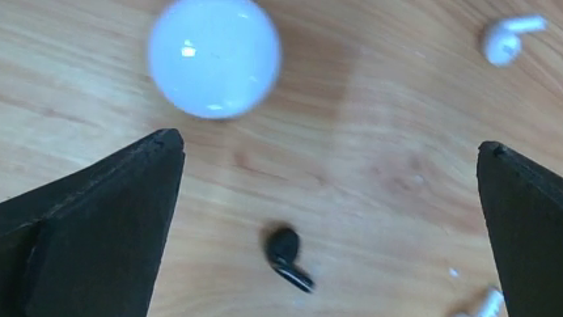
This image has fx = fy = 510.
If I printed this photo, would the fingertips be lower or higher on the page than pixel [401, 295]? higher
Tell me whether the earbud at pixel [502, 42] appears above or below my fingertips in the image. above
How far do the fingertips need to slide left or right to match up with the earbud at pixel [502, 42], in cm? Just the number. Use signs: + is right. 7.5
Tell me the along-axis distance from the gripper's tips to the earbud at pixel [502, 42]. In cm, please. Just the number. 7.8
